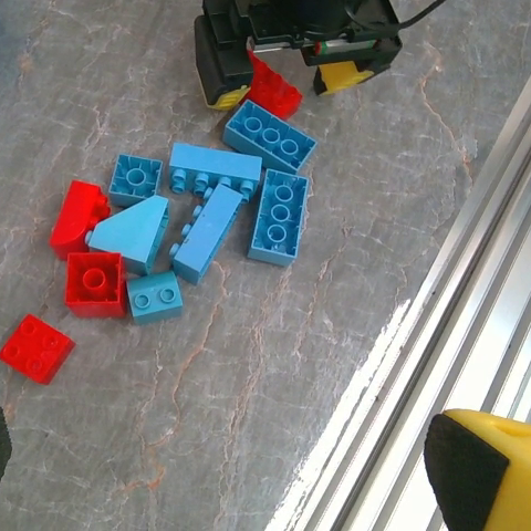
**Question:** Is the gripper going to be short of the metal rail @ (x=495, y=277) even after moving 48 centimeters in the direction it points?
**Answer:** no

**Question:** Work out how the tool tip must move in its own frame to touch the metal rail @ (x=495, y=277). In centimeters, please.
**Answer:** 21.3 centimeters right; 8.0 centimeters down; 22.9 centimeters forward

